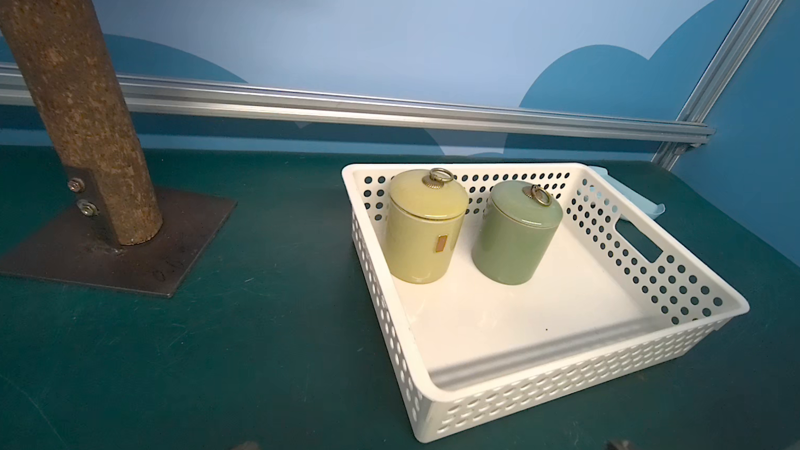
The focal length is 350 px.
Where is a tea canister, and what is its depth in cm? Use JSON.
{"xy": [428, 198], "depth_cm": 32.5}
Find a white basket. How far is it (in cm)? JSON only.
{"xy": [491, 347], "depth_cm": 32.9}
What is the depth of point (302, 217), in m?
0.405
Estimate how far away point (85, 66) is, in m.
0.239
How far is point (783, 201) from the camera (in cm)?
62.9
